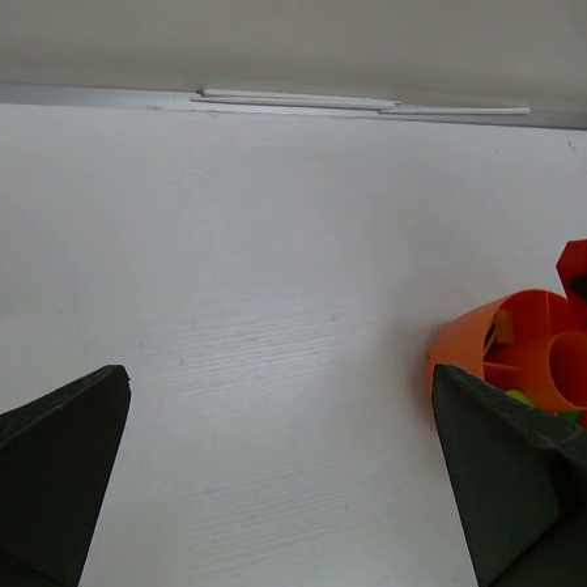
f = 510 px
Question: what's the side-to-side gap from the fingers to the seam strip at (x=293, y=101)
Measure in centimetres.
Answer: right: 0.4 centimeters

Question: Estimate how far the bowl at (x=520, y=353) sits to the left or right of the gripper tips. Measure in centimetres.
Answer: right: 19.2 centimeters

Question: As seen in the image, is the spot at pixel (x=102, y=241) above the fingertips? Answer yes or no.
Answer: yes

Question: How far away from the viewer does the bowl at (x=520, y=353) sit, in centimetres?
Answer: ~42.1 centimeters

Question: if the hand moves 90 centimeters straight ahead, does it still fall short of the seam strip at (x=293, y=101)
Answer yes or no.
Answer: no

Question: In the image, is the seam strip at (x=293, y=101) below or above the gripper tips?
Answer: above

